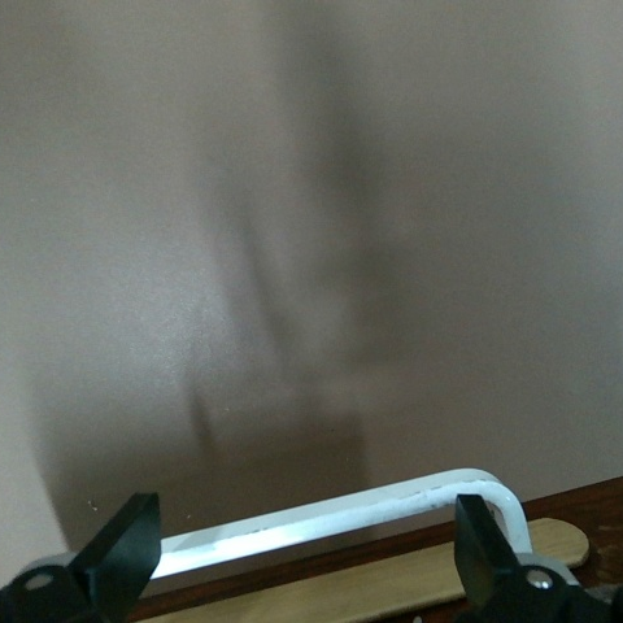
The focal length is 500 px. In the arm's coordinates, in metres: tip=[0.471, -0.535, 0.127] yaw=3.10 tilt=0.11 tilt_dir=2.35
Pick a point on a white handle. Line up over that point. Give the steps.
White handle: pixel (274, 531)
Spot straight below the gripper: (308, 507)
Offset right in the picture: about -0.011 m
Offset up in the picture: about -0.004 m
Picture right, in the arm's axes = (cos(yaw), sin(yaw)) = (cos(3.10), sin(3.10)) = (-0.999, 0.042)
Picture up, in the arm's axes = (-sin(yaw), cos(yaw)) = (-0.042, -0.999)
Move = offset right * picture right + offset up * picture up = -0.011 * (-0.999, 0.042) + (-0.004) * (-0.042, -0.999) = (0.011, 0.004) m
Target = tip + move = (0.471, -0.535) + (0.011, 0.004) = (0.482, -0.531) m
Distance to move = sqrt(0.011^2 + 0.004^2) = 0.012 m
Lined up before the move (within 0.02 m)? 0.012 < 0.02, so yes
